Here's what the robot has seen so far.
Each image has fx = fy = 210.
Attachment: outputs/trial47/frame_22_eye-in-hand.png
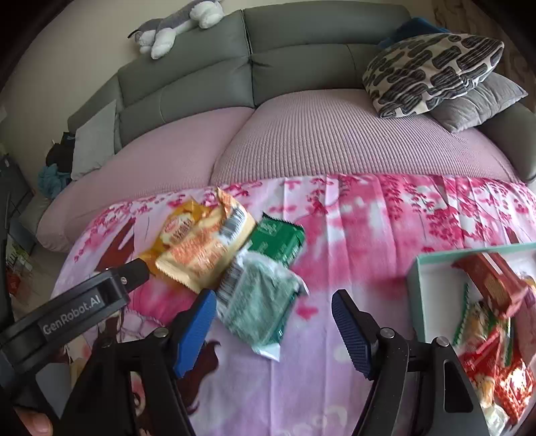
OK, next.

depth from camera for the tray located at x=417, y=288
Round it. Close to 13 cm.
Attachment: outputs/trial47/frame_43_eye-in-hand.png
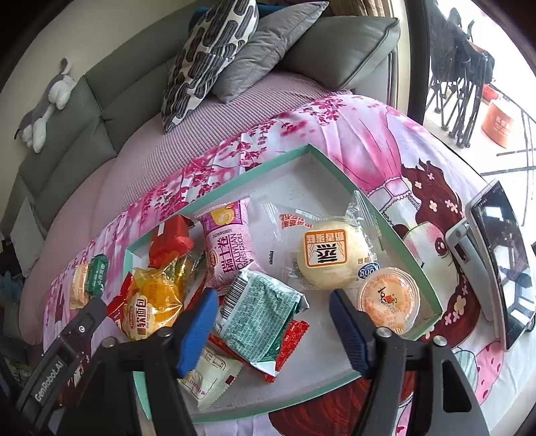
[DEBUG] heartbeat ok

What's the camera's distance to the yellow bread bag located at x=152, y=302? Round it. 15 cm, roughly.
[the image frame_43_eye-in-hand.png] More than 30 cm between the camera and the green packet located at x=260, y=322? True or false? False
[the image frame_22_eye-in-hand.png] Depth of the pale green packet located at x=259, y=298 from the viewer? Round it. Roughly 13 cm.
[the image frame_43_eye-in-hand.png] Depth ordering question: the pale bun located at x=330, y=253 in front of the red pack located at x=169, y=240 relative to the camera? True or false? True
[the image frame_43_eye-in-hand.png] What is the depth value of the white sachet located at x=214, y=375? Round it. I'd say 14 cm.
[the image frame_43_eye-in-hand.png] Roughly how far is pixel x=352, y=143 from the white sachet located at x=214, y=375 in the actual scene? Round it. That's roughly 32 cm.
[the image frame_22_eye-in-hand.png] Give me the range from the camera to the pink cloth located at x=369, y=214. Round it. The camera is 21 cm from the pink cloth located at x=369, y=214.
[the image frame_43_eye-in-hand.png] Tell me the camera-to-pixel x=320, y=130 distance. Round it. About 28 cm from the camera.
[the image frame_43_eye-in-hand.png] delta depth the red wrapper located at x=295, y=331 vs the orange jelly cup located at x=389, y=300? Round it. 4 cm.
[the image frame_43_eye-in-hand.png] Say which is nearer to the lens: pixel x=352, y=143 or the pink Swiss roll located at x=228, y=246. The pink Swiss roll located at x=228, y=246, I think.
